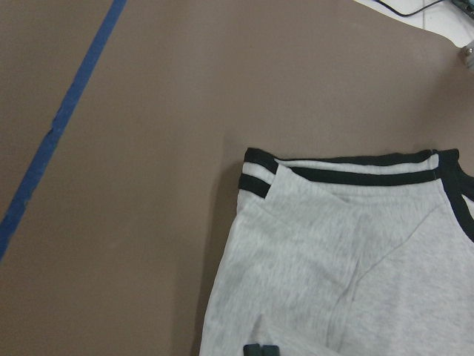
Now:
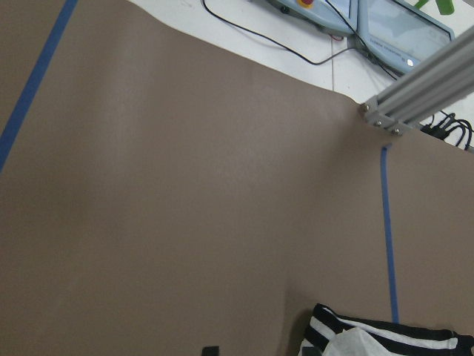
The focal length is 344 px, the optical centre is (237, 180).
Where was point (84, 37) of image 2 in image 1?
out of view
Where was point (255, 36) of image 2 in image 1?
out of view
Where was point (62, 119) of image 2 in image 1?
out of view
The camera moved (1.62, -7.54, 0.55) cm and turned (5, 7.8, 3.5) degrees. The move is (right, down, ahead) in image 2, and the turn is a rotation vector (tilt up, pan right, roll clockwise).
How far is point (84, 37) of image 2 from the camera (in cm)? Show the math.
Same point in image 1: out of view, so can't triangulate
Estimated depth ≈ 34.3 cm
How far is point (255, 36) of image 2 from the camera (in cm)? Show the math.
Same point in image 1: out of view, so can't triangulate
Estimated depth ≈ 60.9 cm
